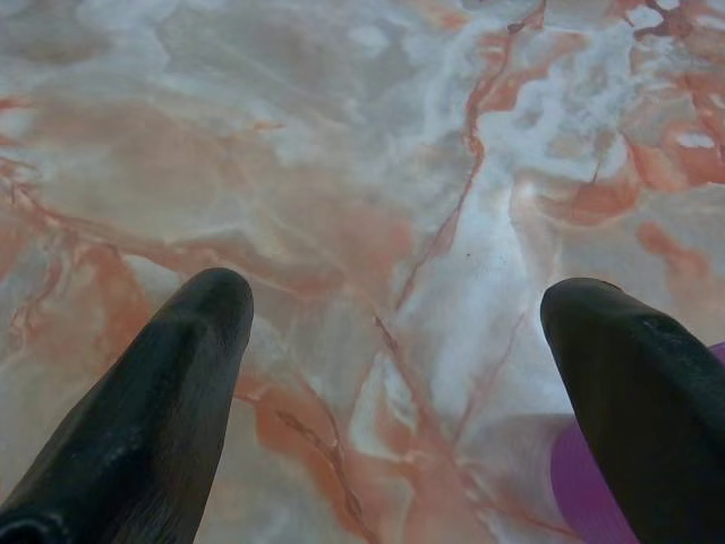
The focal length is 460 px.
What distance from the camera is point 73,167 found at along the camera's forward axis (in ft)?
0.765

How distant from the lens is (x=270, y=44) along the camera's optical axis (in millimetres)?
285

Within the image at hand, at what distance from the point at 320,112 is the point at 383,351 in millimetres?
145

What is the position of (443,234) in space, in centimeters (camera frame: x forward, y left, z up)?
(23.6, -4.0, 1.9)

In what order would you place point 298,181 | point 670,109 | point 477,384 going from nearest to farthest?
point 477,384 < point 298,181 < point 670,109

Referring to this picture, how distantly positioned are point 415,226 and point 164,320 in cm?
17.4

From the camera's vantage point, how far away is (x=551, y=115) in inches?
11.04

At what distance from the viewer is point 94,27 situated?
277 millimetres

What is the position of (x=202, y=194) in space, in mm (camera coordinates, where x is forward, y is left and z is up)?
(233, 84, 39)

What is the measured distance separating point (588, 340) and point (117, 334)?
0.190 metres

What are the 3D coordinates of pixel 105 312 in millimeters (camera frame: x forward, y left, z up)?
(203, 116, -19)

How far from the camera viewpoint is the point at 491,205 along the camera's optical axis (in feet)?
0.809

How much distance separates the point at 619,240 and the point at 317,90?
191mm

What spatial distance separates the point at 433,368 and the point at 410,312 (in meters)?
0.028

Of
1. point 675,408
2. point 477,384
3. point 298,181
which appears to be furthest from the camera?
point 298,181

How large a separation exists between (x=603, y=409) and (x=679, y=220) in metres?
0.226

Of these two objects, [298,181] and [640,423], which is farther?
[298,181]

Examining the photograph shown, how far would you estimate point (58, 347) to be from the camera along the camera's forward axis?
0.636 feet

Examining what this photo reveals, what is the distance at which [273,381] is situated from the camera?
0.196 metres

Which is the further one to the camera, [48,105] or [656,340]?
[48,105]

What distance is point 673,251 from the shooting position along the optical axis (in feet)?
0.804

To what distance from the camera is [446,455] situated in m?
0.190

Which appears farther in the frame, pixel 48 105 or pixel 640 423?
pixel 48 105
